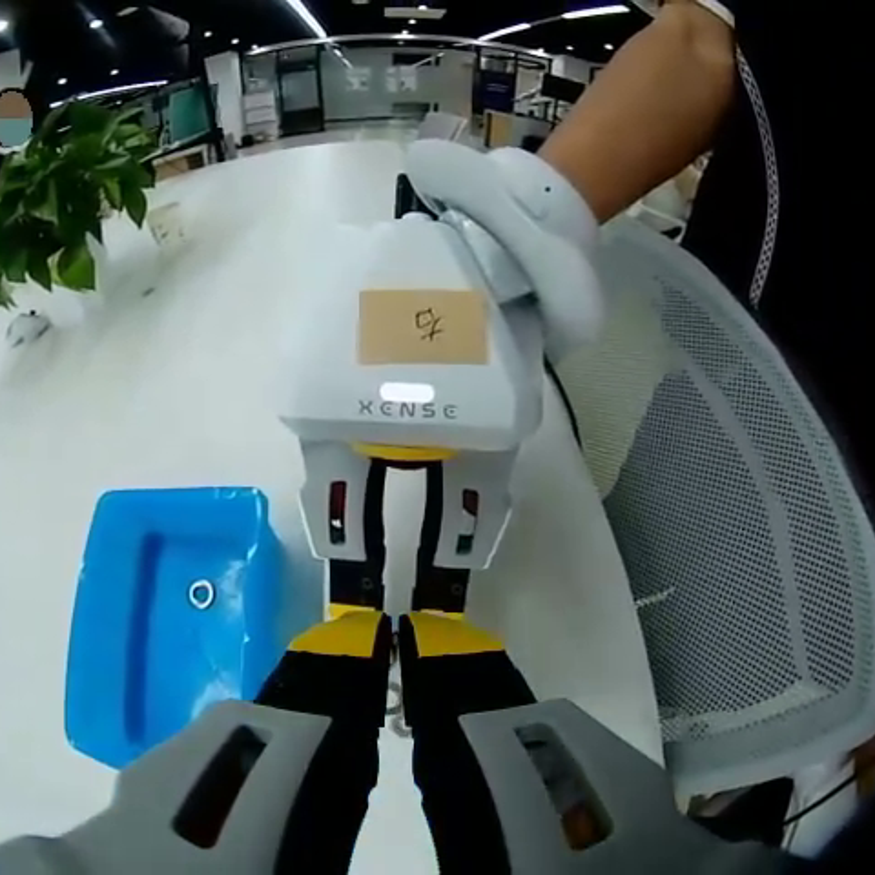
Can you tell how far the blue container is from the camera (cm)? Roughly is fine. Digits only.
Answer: 19
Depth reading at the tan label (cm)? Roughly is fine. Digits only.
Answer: 8
